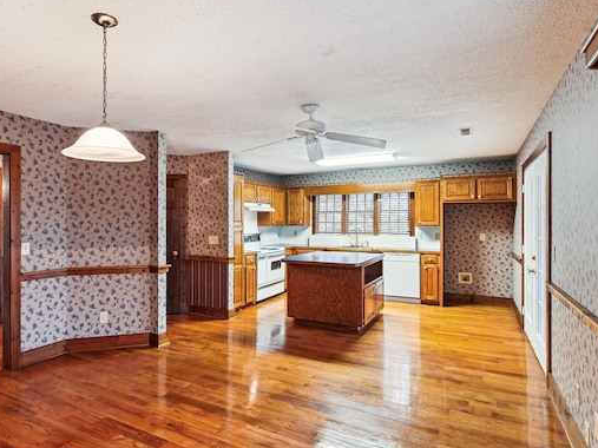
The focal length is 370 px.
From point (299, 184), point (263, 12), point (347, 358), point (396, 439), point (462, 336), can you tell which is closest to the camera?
point (263, 12)

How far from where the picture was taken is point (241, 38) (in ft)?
6.71

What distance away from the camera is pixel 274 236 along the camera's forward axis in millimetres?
7911

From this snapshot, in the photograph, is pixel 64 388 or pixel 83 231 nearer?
pixel 64 388

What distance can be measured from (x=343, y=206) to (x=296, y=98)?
4627 millimetres

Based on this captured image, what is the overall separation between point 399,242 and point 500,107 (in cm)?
382

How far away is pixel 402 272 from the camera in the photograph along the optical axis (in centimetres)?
654

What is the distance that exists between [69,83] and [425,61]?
2.51m

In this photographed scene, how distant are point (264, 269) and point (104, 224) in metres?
3.08

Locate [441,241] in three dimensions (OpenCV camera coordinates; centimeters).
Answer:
(229, 28, 627)

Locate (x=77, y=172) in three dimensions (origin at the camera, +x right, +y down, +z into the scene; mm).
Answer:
(-2372, -548, 3818)

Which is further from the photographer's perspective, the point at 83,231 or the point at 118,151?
the point at 83,231

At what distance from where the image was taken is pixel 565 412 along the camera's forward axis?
2.66 meters

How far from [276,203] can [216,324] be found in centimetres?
306

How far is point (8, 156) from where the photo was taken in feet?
10.9

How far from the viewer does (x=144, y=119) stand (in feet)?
11.8

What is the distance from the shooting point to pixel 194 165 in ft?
18.3

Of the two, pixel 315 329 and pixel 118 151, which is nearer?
pixel 118 151

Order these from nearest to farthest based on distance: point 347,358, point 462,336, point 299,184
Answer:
point 347,358, point 462,336, point 299,184

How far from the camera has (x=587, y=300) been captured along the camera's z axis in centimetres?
219

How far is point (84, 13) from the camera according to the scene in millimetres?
1749

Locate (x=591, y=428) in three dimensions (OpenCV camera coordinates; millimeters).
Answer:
(1540, 1084, 2126)

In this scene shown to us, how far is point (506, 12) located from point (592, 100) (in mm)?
713
